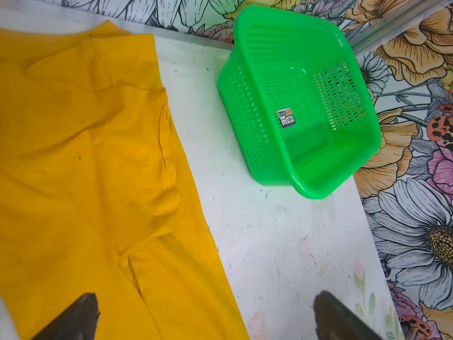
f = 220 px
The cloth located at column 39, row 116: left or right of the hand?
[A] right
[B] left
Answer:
[B] left
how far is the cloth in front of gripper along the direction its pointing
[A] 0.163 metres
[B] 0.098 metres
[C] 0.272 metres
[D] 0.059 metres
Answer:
[A] 0.163 metres
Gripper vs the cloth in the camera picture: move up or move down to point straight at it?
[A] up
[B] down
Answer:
[A] up
